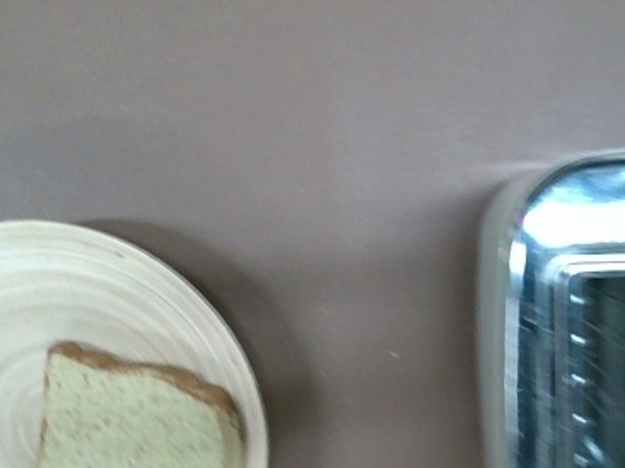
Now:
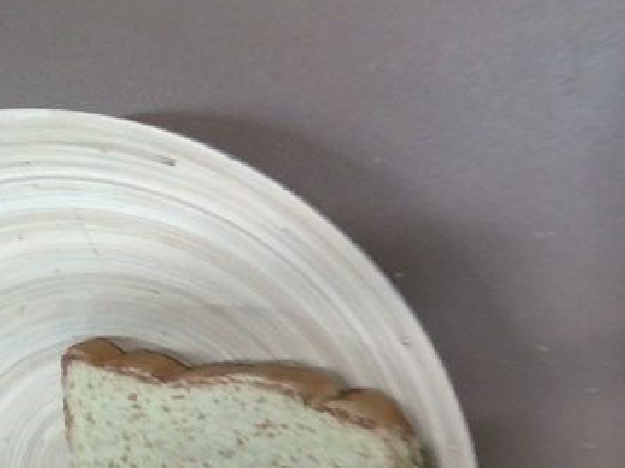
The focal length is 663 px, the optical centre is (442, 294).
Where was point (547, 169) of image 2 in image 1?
[332, 275]
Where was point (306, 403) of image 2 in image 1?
[179, 389]
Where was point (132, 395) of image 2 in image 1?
[85, 374]
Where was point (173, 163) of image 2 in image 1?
[123, 257]
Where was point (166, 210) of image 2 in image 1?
[116, 279]
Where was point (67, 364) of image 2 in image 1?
[50, 354]
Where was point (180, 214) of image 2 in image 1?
[123, 281]
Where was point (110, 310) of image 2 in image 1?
[78, 326]
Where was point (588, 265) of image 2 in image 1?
[350, 330]
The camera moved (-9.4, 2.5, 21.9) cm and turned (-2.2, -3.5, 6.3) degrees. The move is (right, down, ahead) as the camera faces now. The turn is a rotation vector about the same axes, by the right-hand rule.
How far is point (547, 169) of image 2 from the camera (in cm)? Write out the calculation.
In image 1: (332, 275)
Lens distortion: small
With the camera's turn undone = (332, 275) rotated by (2.2, 3.5, -6.3) degrees = (370, 260)
Disparity in x = 370 − 547 = -177 px
Pixels from centre = 370 − 442 = -72 px
Depth = (focal length × move right − pixels from centre × move ahead) / disparity = (663 × (-9.4) − (-72) × 21.9) / (-177) = (-6232.2 − (-1576.8)) / (-177) = -4655.4 / (-177) = 26.3 cm
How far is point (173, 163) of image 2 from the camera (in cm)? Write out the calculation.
In image 1: (123, 257)
Lens distortion: small
With the camera's turn undone = (123, 257) rotated by (2.2, 3.5, -6.3) degrees = (167, 265)
Disparity in y = 265 − 163 = 102 px
Pixels from centre = 265 − 294 = -29 px
Depth = (focal length × move down − pixels from centre × move ahead) / disparity = (663 × 2.5 − (-29) × 21.9) / 102 = (1657.5 − (-635.1)) / 102 = 2292.6 / 102 = 22.5 cm
